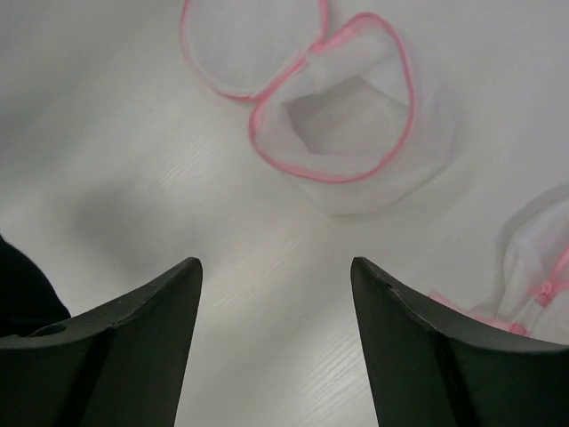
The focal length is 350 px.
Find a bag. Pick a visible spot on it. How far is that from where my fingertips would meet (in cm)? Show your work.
Where the fingertips would meet: at (275, 263), depth ≈ 14.9 cm
Bag: at (351, 124), depth ≈ 36.0 cm
Forward = object depth − fingertip depth = 36.0 − 14.9 = 21.1 cm
Right of the fingertips ≈ 7.3 cm
Down from the fingertips ≈ -11.5 cm
Total distance = √(forward² + right² + down²) = √(21.1² + 7.3² + (-11.5)²) = 25.1 cm
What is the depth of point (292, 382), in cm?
35.1
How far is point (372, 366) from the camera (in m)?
0.12
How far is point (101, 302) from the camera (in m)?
0.39
